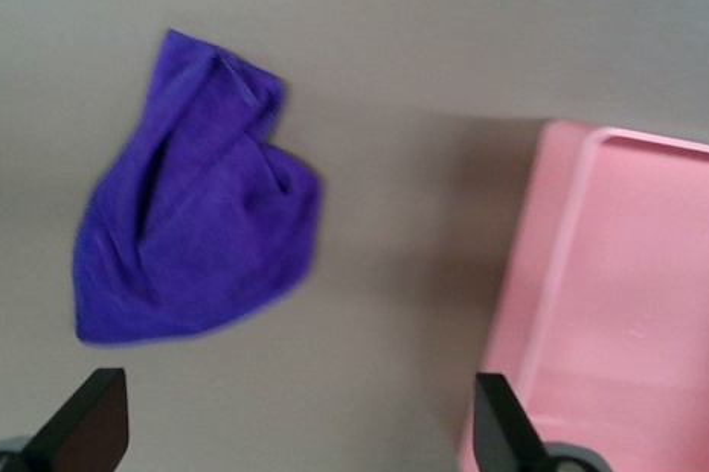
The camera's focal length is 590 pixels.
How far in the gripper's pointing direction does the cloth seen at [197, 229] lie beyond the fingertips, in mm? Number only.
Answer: 254
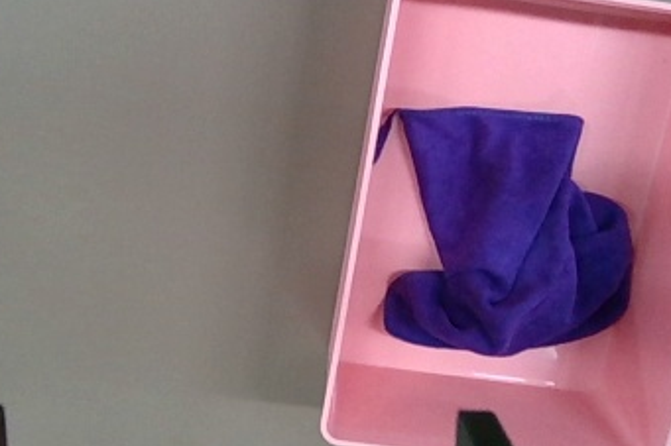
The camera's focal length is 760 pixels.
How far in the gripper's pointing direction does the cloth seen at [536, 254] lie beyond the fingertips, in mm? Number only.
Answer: 383
